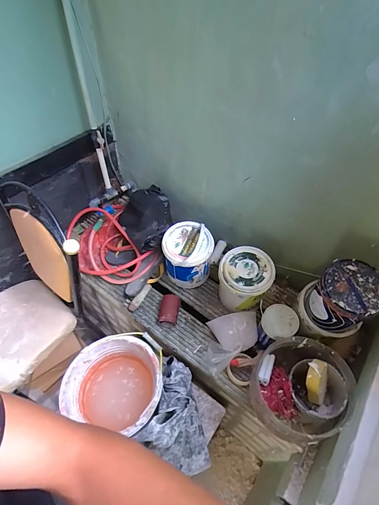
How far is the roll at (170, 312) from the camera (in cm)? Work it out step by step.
Opposite edges: (172, 294), (165, 326)
Actual size ≈ 12.1 cm
Apparent size = √((172 - 165)² + (326 - 294)²) = 33 px
Focal length ≈ 280 px
Distance from the camera = focal length · actual size / apparent size = 280 · 12.1 / 33 = 102.7 cm
